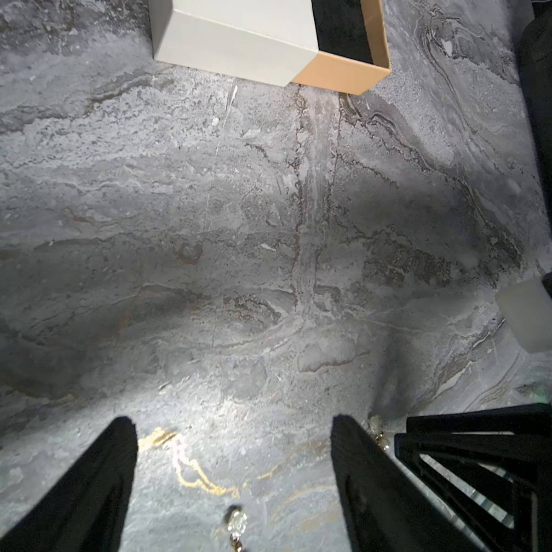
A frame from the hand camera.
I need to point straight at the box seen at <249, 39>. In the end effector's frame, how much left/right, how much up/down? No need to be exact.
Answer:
Shift 1 cm to the right and 11 cm up.
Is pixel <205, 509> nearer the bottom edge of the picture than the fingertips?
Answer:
Yes.
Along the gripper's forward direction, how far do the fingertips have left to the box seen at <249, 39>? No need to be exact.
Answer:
Something like 14 cm.
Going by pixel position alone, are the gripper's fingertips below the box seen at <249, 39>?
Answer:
Yes.
